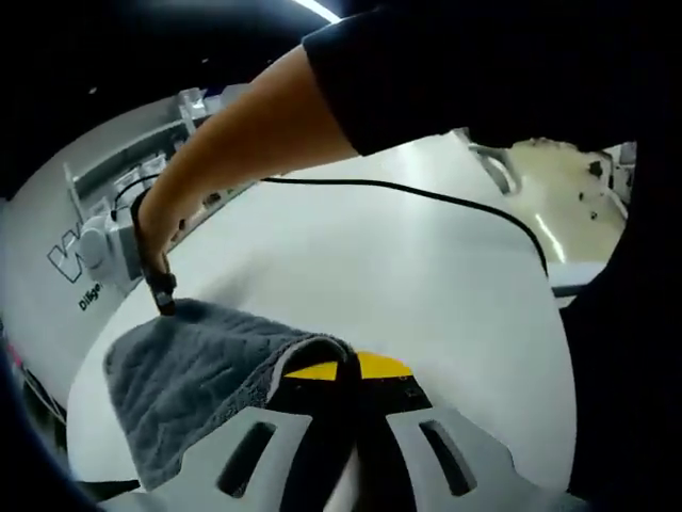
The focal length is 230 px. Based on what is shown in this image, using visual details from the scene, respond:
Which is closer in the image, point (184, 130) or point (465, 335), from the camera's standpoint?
point (465, 335)

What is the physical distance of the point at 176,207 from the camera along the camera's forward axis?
154 millimetres

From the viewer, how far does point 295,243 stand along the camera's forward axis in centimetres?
31.8

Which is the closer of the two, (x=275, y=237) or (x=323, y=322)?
(x=323, y=322)

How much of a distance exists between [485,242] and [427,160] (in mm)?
304

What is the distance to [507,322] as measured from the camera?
108mm

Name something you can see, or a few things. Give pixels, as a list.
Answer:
- black cable (427,195)

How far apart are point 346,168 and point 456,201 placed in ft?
1.389

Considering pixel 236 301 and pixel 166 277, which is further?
pixel 236 301

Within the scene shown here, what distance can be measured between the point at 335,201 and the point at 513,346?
362 millimetres

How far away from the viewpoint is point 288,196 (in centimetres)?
59.3

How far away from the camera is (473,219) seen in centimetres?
20.3

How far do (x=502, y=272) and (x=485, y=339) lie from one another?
0.194 ft

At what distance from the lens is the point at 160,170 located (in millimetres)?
1580

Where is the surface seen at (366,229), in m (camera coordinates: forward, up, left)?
(0.270, 0.031, -0.025)

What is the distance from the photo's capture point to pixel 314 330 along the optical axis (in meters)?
0.171

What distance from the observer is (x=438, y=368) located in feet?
0.356

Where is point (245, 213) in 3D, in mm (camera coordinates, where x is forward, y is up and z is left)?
(661, 131, 312)
